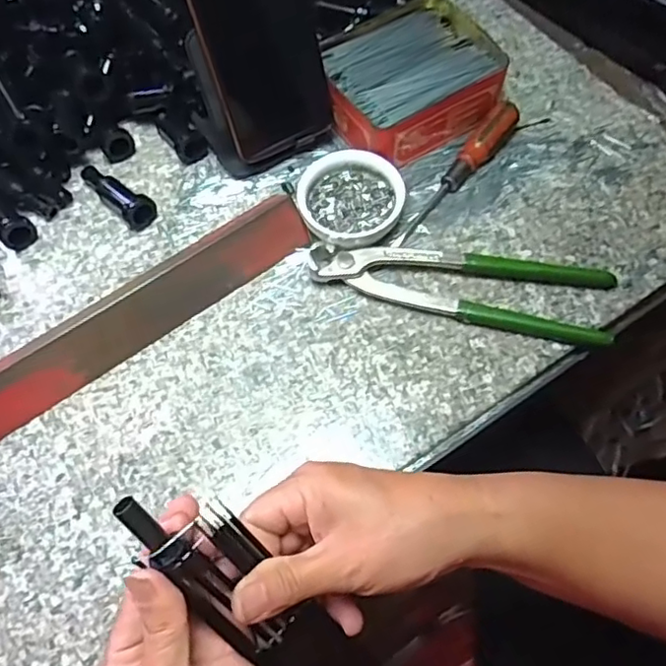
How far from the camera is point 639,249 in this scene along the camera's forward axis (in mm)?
425

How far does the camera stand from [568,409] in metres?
0.943

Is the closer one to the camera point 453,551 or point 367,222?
point 453,551

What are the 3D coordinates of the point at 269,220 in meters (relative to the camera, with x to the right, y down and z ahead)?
(-0.044, -0.078, 0.418)

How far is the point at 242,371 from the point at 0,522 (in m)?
0.165

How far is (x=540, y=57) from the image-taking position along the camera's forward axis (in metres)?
0.511

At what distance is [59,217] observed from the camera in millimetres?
452

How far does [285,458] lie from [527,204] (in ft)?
0.832

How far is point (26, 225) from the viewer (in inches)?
16.94

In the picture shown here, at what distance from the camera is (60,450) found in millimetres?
373

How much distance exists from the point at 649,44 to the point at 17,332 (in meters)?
0.571

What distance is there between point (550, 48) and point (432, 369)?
315 mm

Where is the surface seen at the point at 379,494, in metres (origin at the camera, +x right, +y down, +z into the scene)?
(0.021, 0.074, 0.279)

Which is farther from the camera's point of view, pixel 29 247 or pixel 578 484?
pixel 29 247

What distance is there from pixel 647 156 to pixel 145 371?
1.315 feet

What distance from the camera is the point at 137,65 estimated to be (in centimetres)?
47.0

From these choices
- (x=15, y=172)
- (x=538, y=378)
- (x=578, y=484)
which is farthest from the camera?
(x=15, y=172)

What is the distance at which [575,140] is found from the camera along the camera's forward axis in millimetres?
471

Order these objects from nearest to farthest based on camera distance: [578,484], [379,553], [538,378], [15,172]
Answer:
[379,553], [578,484], [538,378], [15,172]

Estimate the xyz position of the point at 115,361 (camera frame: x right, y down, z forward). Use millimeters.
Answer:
(-140, 18, 392)

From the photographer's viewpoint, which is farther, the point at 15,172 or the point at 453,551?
the point at 15,172

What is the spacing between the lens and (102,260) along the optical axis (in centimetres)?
43.4

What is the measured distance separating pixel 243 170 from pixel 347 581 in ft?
0.999
